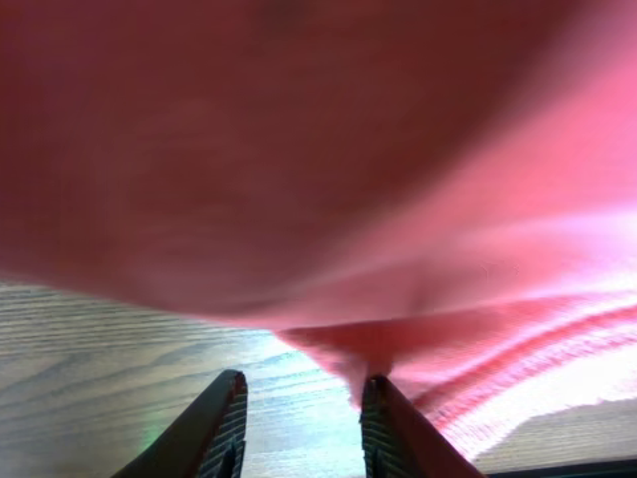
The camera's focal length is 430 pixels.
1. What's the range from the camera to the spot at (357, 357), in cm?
about 15.6cm
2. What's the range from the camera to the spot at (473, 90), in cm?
about 9.7cm
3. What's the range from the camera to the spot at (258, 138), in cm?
about 10.3cm
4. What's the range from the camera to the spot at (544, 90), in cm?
about 9.9cm
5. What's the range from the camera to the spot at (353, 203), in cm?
about 11.8cm
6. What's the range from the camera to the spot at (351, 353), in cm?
about 15.5cm
